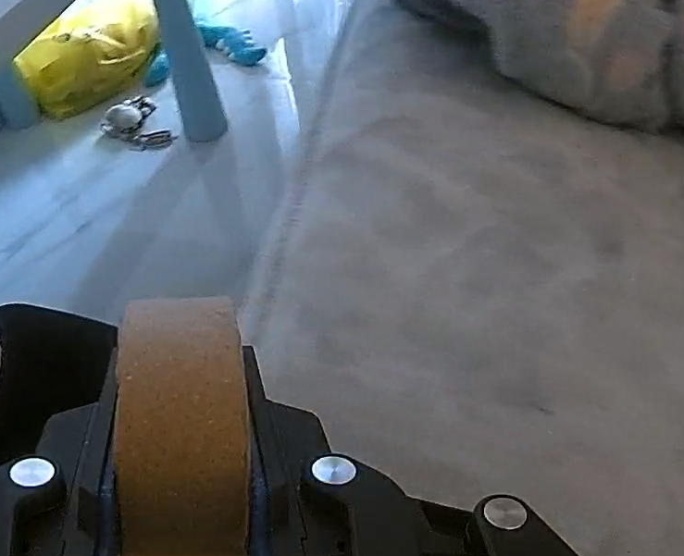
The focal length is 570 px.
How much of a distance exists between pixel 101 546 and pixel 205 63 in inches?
37.44

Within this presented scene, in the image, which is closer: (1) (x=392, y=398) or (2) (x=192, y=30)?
(1) (x=392, y=398)

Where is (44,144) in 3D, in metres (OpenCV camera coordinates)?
(-0.599, -0.270, 1.023)

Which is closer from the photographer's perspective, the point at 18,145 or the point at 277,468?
the point at 277,468

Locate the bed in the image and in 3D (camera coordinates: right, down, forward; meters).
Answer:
(554, 296), at (0.088, 0.009, 0.222)

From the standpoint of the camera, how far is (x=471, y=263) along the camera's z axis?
0.767 ft

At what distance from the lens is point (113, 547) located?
0.07 meters

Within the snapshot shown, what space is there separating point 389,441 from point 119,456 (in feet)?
0.40

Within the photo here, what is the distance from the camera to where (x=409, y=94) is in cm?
31.4

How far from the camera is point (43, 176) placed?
0.96m

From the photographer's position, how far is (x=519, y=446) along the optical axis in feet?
0.60

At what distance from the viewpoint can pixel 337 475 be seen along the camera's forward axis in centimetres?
8.3

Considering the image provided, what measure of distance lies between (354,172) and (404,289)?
78 mm

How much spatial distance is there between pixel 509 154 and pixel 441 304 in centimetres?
10.0

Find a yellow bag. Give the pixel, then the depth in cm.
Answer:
[92, 55], 102.7 cm

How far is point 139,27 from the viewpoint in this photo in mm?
1116

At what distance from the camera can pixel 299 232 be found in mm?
267

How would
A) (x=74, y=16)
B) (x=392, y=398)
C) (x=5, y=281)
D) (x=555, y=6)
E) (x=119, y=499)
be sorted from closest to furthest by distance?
(x=119, y=499) < (x=392, y=398) < (x=555, y=6) < (x=5, y=281) < (x=74, y=16)

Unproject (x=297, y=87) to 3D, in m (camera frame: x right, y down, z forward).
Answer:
(-0.079, -0.375, 1.085)
